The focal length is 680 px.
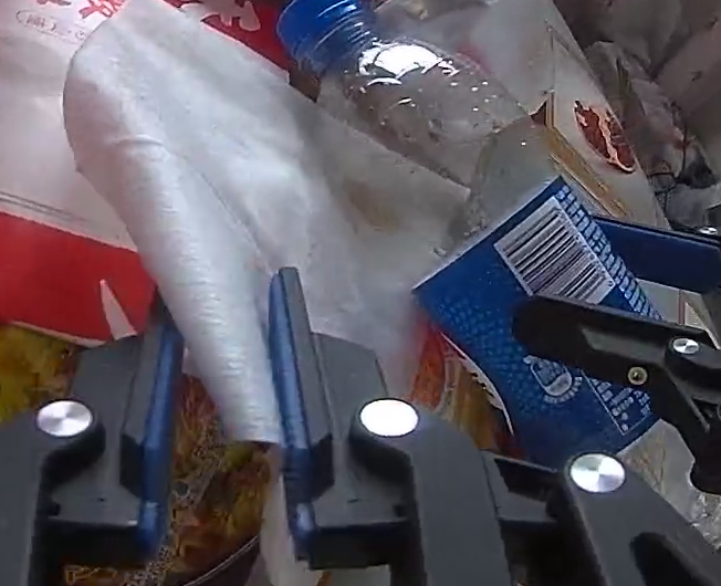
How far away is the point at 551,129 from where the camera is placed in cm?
34.9

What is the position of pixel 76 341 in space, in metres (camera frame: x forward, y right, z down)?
(0.134, -0.058, 0.012)

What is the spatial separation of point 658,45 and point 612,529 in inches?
70.80

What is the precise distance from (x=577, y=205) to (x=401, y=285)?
5.6cm

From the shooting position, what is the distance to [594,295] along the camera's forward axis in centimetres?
19.0

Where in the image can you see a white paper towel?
[216, 175]

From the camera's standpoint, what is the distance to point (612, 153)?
381 millimetres

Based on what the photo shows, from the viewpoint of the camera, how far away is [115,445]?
3.06 inches

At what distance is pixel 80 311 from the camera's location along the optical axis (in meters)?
0.136

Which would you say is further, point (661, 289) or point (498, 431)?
point (661, 289)

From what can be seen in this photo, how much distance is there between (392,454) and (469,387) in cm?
13.5

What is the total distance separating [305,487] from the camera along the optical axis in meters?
0.082

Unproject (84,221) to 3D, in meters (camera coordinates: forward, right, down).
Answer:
(0.145, -0.062, -0.015)

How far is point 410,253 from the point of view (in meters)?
0.201

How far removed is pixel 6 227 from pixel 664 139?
1.544 m

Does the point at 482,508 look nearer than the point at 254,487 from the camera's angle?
Yes

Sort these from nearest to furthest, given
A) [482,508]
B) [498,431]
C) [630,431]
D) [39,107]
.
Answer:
[482,508] → [39,107] → [630,431] → [498,431]

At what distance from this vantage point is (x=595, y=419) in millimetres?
193
